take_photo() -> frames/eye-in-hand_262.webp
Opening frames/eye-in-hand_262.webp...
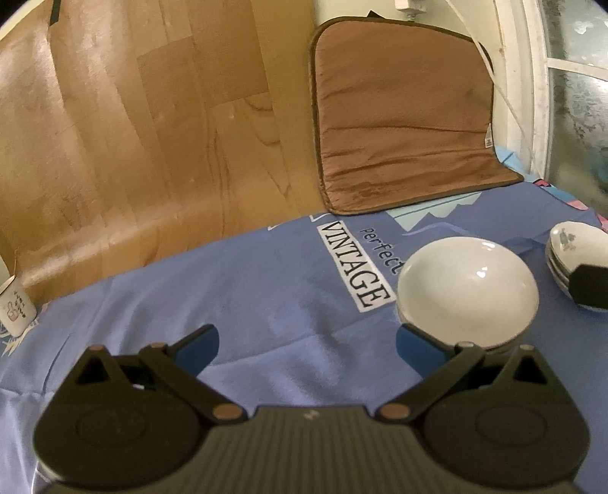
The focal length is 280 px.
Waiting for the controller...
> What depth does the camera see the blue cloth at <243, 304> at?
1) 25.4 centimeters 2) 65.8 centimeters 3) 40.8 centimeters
1
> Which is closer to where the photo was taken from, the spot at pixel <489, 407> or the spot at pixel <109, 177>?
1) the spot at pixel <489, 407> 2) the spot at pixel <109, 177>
1
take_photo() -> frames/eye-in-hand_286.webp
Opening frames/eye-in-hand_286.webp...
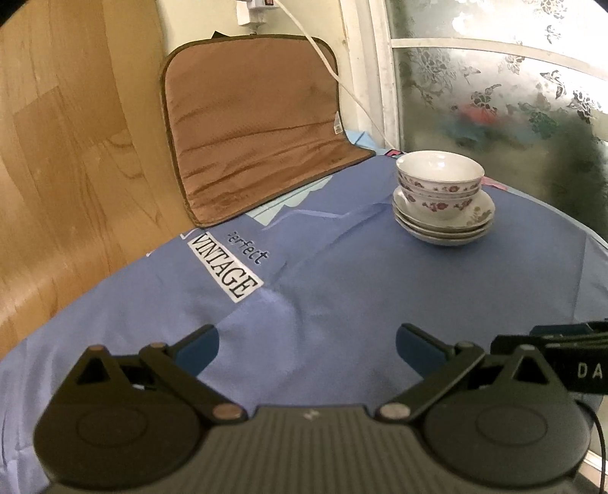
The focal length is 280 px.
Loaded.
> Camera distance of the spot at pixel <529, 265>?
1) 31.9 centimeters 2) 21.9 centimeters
2
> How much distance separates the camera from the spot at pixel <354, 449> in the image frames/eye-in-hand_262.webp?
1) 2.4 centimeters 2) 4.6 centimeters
2
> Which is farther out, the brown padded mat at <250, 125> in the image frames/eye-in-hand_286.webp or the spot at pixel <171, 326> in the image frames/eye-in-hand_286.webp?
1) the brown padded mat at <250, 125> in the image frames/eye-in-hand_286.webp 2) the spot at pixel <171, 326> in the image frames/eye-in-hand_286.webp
1
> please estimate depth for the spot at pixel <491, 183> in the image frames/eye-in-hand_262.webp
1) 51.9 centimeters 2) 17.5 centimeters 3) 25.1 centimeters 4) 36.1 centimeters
4
